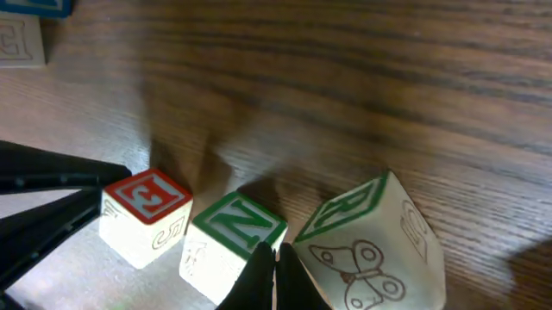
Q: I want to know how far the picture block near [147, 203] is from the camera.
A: Seen from the camera, the picture block near [147, 203] lies at a depth of 12.6 centimetres.
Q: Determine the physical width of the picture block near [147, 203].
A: The true width of the picture block near [147, 203] is 4.3 centimetres.
